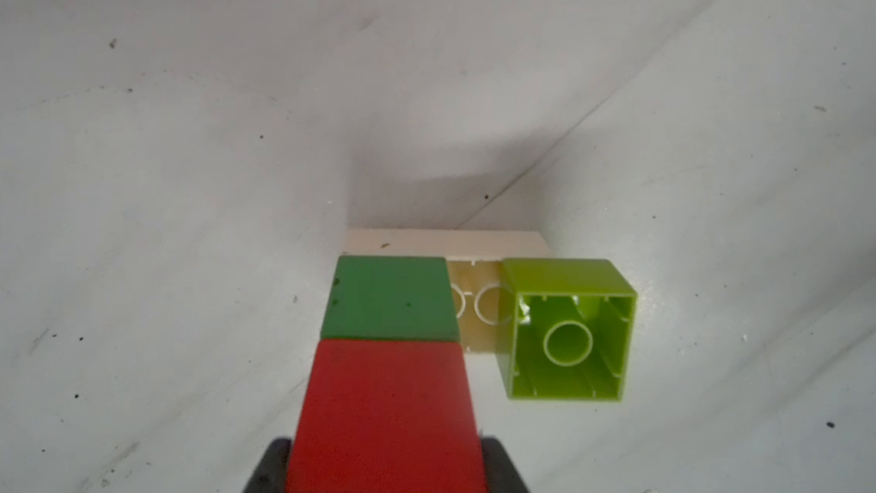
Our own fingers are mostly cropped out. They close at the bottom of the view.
(1) In the gripper's frame, what is the left/right and up/down move toward the dark green brick at (372,312)?
Solution: Left 0.004 m, then up 0.013 m
(2) How far ahead along the tool axis is the dark green brick at (372,312) from the TCP?
Solution: 0.026 m
